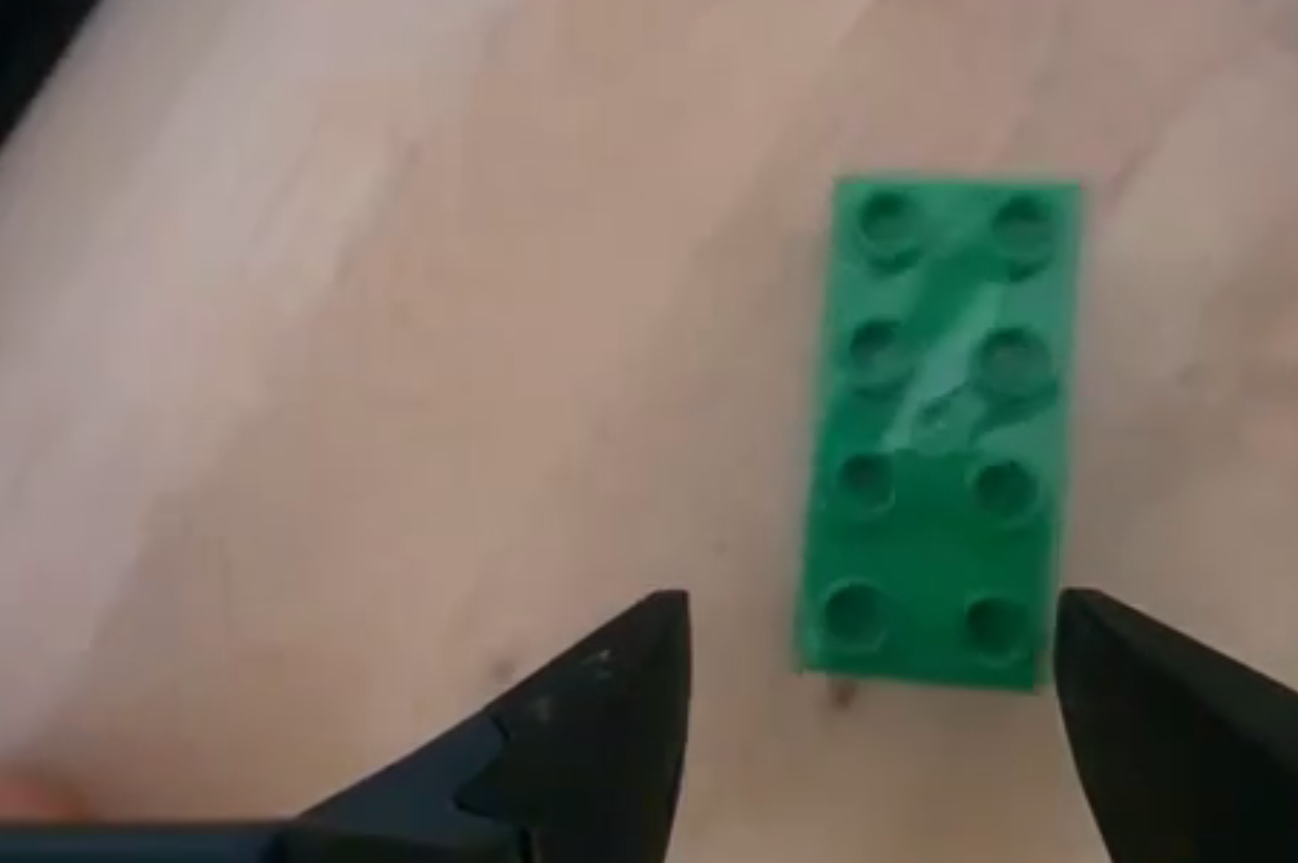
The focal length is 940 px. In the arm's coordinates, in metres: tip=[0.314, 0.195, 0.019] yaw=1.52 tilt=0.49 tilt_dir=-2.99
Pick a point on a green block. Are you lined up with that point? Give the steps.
Green block: at (936, 504)
Spot straight below the gripper: (874, 647)
Offset right in the picture ≈ 0.008 m
Offset up in the picture ≈ 0.017 m
Picture right, in the arm's axes = (cos(yaw), sin(yaw)) = (cos(1.52), sin(1.52)) = (0.051, 0.999)
Picture up, in the arm's axes = (-sin(yaw), cos(yaw)) = (-0.999, 0.051)
Move = offset right · picture right + offset up · picture up = 0.008 · (0.051, 0.999) + 0.017 · (-0.999, 0.051) = (-0.017, 0.009) m
Target = tip + move = (0.314, 0.195) + (-0.017, 0.009) = (0.297, 0.204) m
Length of the move = √((-0.017)² + 0.009²) = 0.019 m
Lined up (within 0.02 m)? 0.019 < 0.02, so yes
